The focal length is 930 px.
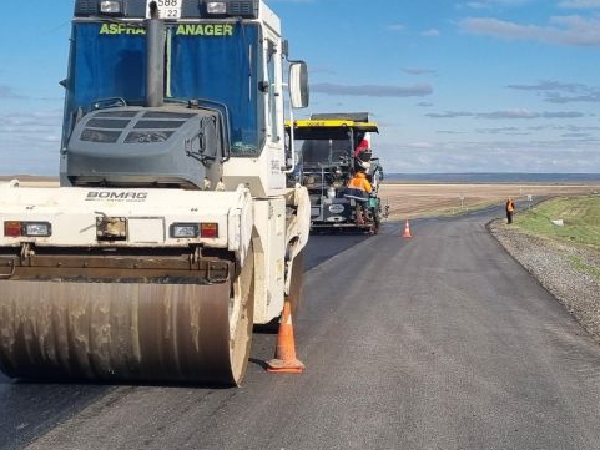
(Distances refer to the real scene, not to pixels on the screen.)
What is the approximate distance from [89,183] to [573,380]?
4893 mm

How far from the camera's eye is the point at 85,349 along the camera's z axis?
7.52 m

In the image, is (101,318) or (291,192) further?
(291,192)

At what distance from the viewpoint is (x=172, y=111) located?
860cm

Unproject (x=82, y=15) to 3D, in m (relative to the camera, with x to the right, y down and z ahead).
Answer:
(-2.11, -2.05, 9.07)

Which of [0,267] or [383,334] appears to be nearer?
[0,267]

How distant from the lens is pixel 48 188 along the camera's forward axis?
7979 millimetres

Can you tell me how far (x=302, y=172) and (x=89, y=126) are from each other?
21.1 metres

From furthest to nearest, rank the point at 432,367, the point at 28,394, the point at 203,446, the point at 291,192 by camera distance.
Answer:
the point at 291,192, the point at 432,367, the point at 28,394, the point at 203,446

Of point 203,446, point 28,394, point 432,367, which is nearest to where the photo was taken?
point 203,446

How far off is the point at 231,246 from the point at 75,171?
185 centimetres

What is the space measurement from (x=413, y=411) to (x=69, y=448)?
9.01 feet

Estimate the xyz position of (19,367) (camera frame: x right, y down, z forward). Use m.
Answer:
(-2.29, 1.16, 7.78)

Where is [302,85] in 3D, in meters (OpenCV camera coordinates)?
(0.03, -1.52, 10.01)

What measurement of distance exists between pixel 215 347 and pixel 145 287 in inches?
28.9

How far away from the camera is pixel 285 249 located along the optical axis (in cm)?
1015

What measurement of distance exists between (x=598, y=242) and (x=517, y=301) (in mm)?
19660

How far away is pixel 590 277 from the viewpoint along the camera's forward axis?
19.4 metres

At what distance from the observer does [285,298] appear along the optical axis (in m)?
9.92

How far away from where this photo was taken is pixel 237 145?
902 centimetres

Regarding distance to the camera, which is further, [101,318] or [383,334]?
[383,334]

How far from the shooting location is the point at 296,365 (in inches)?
356

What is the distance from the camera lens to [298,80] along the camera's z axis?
9986mm
